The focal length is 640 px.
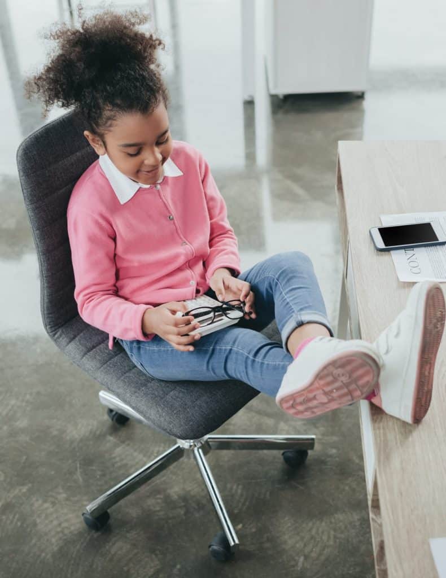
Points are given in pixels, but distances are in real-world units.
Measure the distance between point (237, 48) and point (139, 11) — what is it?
2930 millimetres

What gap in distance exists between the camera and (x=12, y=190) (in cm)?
291

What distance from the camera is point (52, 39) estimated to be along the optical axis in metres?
1.24

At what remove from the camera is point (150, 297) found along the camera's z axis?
1376 millimetres

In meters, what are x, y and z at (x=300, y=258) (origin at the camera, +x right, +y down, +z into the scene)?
(0.16, -0.06, 1.36)

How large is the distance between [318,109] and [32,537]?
8.51 feet

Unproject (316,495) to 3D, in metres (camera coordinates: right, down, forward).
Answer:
(0.23, 0.51, 1.58)

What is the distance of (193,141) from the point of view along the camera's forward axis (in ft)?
10.5

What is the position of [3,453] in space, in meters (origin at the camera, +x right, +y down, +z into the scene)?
(-0.60, 0.45, 1.74)

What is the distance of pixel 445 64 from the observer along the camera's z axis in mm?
3807

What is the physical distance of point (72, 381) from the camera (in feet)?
6.36

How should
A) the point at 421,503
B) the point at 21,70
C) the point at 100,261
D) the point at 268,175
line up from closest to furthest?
the point at 421,503
the point at 100,261
the point at 268,175
the point at 21,70

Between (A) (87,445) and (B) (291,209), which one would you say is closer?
(A) (87,445)

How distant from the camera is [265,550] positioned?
148cm

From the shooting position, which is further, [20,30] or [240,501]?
[20,30]

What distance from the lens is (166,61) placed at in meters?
3.96

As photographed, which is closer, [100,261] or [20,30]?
[100,261]

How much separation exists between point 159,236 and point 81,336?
0.29 metres

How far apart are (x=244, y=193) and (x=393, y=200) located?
4.60 feet

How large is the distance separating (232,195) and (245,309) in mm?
1496

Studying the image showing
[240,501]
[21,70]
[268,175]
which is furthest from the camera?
[21,70]

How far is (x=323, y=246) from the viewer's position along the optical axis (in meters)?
2.41

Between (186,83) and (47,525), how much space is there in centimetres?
284
